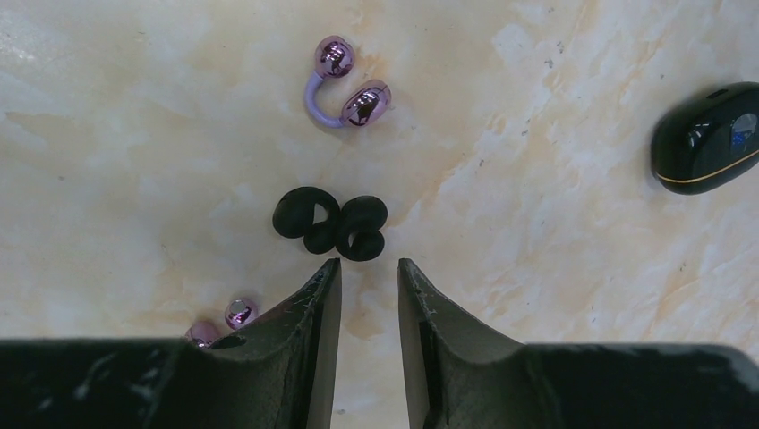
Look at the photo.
Estimate how far from the lens the black earbud at pixel x=294, y=212 is. Roughly is fine.
14 cm
Estimate the camera's range to the seated earbud at pixel x=367, y=105. Roughly is fine.
12 cm
Tell me if the black earbud at pixel x=294, y=212 would slide into a 0.98 cm opening without touching the sides.
no
